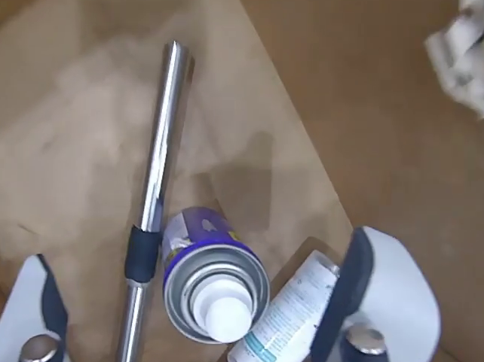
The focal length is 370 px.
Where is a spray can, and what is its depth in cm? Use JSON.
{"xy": [213, 283], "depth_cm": 14.0}
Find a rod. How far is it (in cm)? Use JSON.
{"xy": [177, 59], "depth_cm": 19.1}
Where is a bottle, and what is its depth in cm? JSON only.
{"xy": [277, 344], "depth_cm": 22.6}
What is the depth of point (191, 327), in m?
0.149
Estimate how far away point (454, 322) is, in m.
0.182
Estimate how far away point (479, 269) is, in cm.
13.8
